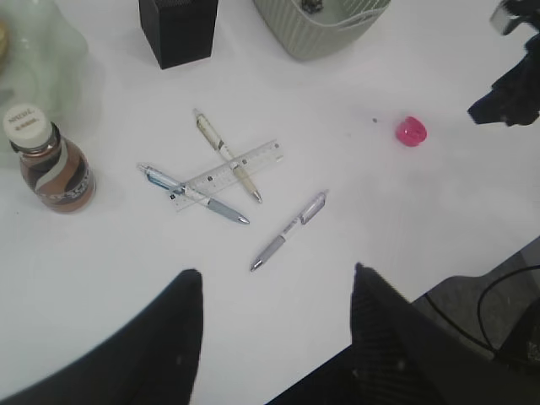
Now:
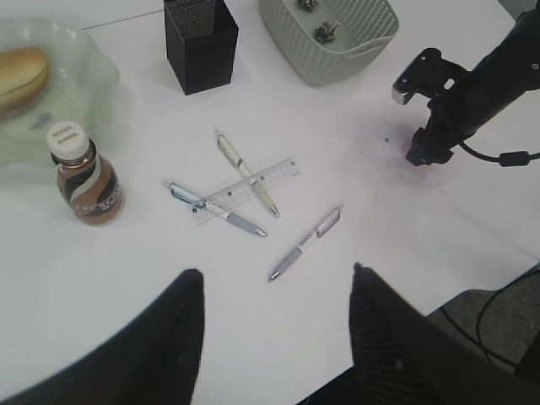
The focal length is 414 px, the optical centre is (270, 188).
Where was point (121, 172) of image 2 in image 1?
[92, 154]
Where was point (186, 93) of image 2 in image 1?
[161, 67]
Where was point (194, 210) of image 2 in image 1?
[172, 196]
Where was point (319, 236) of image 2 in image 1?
[303, 223]
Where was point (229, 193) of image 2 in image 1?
[210, 178]
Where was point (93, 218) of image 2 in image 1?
[62, 206]
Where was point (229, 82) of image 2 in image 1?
[208, 55]
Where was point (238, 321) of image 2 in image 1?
[219, 312]
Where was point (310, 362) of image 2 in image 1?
[293, 352]
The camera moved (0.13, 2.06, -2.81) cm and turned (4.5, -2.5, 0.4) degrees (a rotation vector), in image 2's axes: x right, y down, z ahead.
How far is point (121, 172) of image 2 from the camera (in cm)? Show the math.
Match in image 1: (92, 154)
Lens distortion: small
With the camera's turn undone = (92, 154) rotated by (-4.5, 2.5, -0.4) degrees = (113, 188)
Disparity in y = 188 - 172 = 16 px
Pixels from centre = 188 - 188 = 0 px
Depth = (focal length * move down - pixels from centre * move ahead) / disparity = (414 * 2.06 - 0 * (-2.81)) / 16 = (852.84 - 0) / 16 = 852.84 / 16 = 53.3 cm
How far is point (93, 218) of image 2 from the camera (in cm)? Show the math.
Match in image 1: (62, 206)
Lens distortion: small
With the camera's turn undone = (62, 206) rotated by (-4.5, 2.5, -0.4) degrees = (83, 239)
Disparity in y = 239 - 218 = 21 px
Pixels from centre = 239 - 188 = 51 px
Depth = (focal length * move down - pixels from centre * move ahead) / disparity = (414 * 2.06 - 51 * (-2.81)) / 21 = (852.84 - (-143.31)) / 21 = 996.15 / 21 = 47.4 cm
